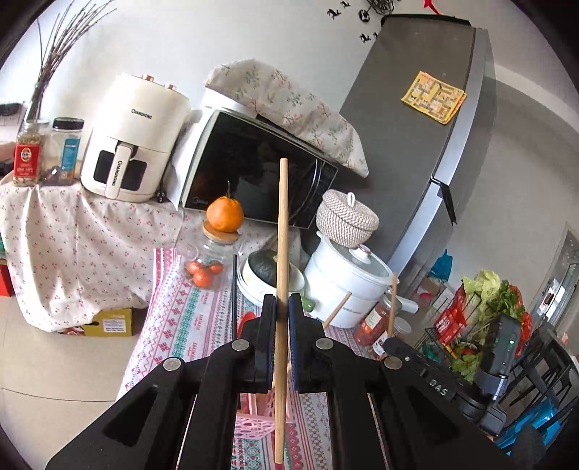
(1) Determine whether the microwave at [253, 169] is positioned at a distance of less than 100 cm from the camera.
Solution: Yes.
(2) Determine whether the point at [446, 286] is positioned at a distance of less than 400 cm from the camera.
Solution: Yes.
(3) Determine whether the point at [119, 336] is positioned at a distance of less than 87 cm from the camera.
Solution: Yes.
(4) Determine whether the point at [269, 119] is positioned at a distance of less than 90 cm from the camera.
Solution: Yes.
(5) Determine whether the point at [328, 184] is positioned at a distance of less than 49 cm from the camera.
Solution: No.
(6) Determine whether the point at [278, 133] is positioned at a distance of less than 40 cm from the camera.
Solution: No.
